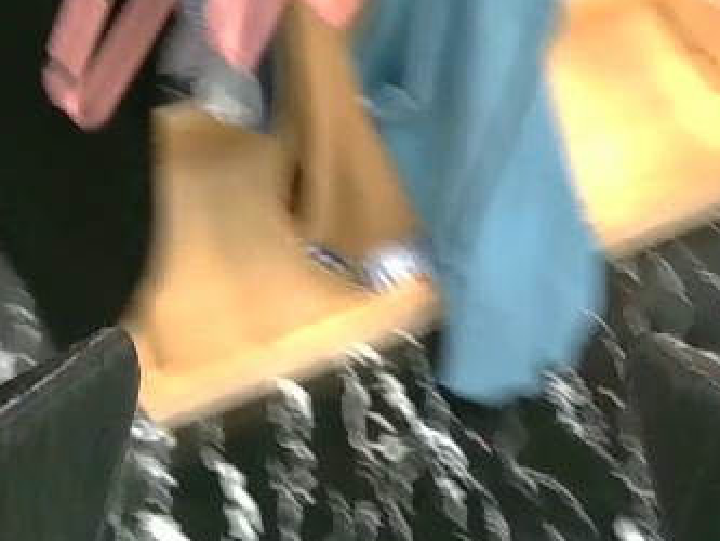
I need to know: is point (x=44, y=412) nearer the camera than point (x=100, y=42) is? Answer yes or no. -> yes
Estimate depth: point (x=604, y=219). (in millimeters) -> ~663 millimetres
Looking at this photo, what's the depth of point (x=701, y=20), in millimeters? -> ~730 millimetres
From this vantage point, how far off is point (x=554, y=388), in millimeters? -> ~605 millimetres
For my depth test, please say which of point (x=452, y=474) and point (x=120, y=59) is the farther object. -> point (x=452, y=474)
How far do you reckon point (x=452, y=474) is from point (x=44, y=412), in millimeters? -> ~494 millimetres
